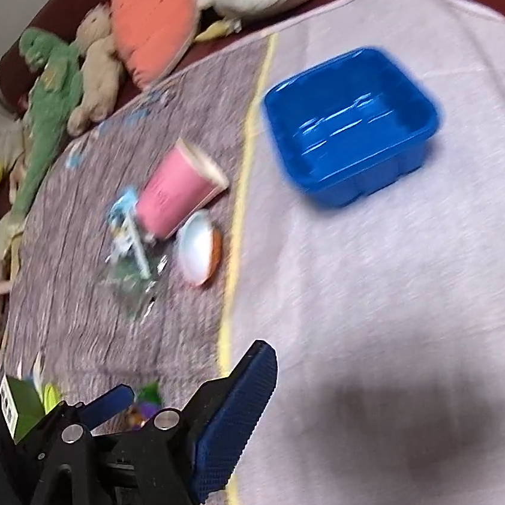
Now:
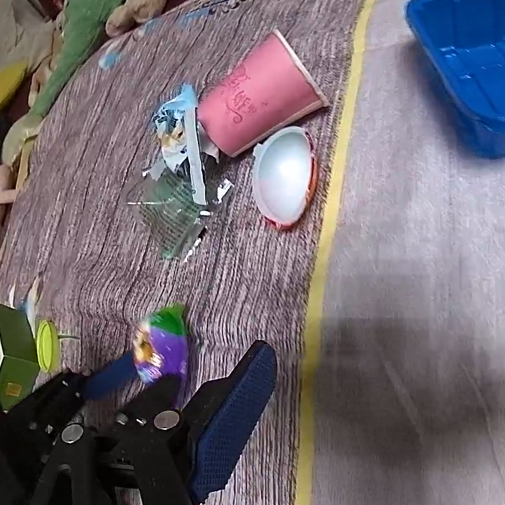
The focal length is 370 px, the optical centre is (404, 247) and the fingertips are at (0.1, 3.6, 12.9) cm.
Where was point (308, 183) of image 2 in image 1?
[212, 252]
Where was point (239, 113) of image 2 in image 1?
[162, 206]
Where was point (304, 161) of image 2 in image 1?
[208, 236]
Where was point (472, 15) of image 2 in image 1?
[321, 89]
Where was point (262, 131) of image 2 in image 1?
[183, 216]
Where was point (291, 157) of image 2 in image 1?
[200, 234]
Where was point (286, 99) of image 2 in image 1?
[194, 190]
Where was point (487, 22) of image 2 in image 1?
[339, 90]
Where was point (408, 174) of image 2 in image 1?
[280, 233]
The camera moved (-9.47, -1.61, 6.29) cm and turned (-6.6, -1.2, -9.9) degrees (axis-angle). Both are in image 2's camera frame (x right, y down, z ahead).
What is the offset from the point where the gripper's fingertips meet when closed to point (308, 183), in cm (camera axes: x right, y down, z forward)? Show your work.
Same point in image 1: (212, 252)
Lens distortion: too large to triangulate
Depth ≈ 22.1 cm
Right of the camera ≈ -5.9 cm
Down from the camera ≈ -3.9 cm
Offset = (right, down, depth) − fingertips = (-5.9, -3.9, 22.1) − (0.1, 3.6, 12.9) = (-6.0, -7.5, 9.2) cm
Would the fingertips close on that exact spot? no
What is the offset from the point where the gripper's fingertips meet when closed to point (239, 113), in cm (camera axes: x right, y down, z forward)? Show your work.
Same point in image 1: (162, 206)
Lens distortion: too large to triangulate
Depth ≈ 22.7 cm
Right of the camera ≈ -11.5 cm
Down from the camera ≈ -9.3 cm
Offset = (right, down, depth) − fingertips = (-11.5, -9.3, 22.7) − (0.1, 3.6, 12.9) = (-11.6, -12.9, 9.8) cm
Would the fingertips close on that exact spot? no
